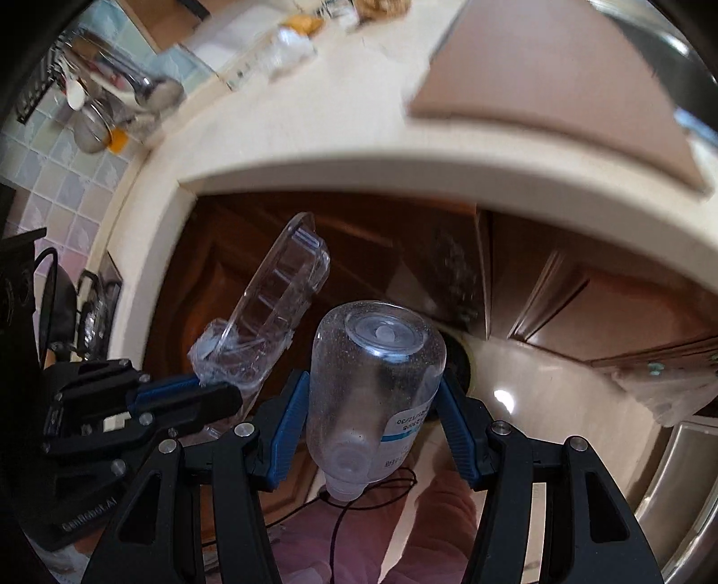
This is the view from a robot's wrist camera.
From the viewpoint, the point at (372,68) is farther than the point at (146,438) by approximately 6 cm.
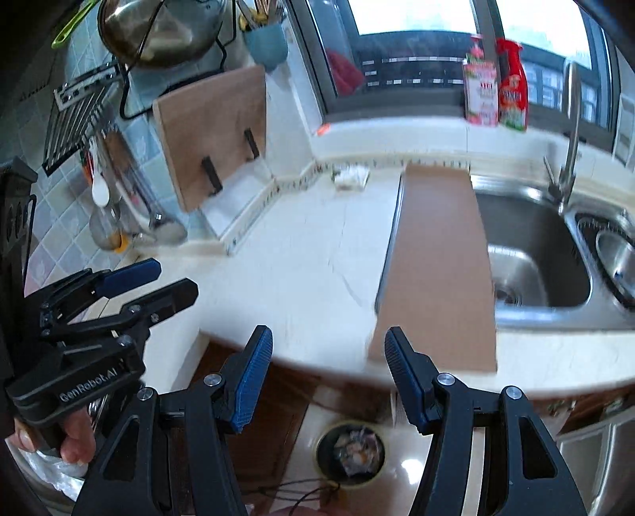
From the viewpoint, the point at (253,212) is farther than the point at (324,326) by approximately 26 cm.
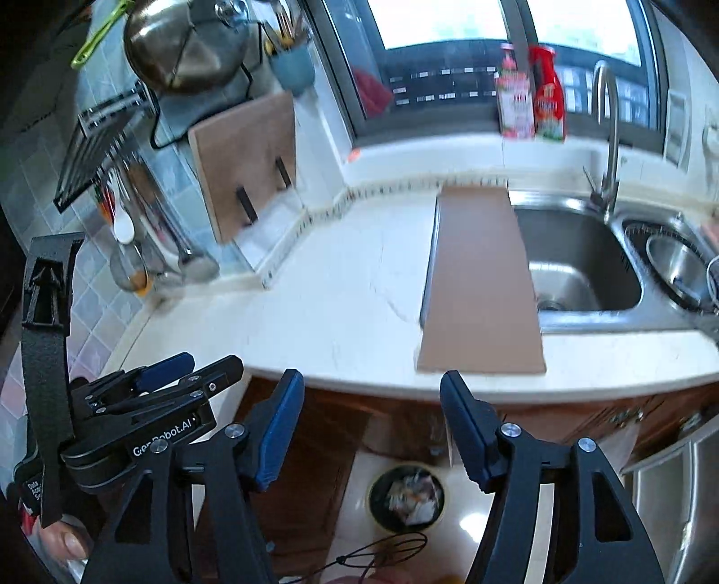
From the viewpoint, the point at (279,189) is farther than the point at (162,147) by approximately 25 cm.
